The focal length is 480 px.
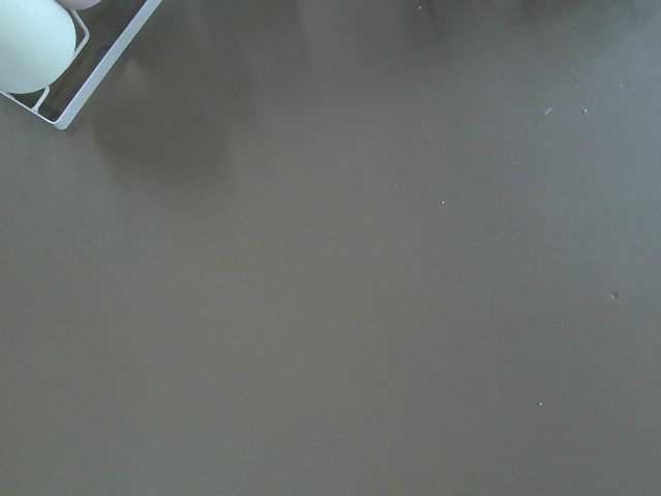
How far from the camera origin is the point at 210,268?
398mm

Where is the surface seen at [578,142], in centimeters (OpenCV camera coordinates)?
(21.4, -9.4, 41.5)

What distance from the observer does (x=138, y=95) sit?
1.384ft

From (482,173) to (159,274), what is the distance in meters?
0.285

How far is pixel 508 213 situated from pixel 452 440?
0.625 feet

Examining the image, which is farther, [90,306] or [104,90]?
[104,90]

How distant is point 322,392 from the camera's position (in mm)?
383

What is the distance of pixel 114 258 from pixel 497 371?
0.327 m

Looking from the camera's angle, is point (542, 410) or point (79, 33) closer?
point (542, 410)

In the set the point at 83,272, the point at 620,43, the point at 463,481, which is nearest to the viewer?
the point at 463,481

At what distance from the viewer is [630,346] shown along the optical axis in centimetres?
38.8

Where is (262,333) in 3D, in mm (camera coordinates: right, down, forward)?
(-55, 67, 390)

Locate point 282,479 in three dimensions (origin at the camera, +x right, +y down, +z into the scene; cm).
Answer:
(-3.8, 17.8, 37.3)

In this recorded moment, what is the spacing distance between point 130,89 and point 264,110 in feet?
0.395

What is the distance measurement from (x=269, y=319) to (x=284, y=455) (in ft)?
0.347

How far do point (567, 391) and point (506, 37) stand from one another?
1.012 ft

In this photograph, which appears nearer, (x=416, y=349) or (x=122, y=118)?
(x=416, y=349)

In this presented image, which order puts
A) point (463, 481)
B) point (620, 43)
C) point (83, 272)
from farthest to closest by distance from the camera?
point (620, 43)
point (83, 272)
point (463, 481)

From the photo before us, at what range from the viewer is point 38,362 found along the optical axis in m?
0.387

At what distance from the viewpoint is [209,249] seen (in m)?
0.401

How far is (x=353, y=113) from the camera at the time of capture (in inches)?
16.51

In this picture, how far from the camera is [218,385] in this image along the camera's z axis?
0.384 meters

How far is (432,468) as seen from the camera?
374 mm
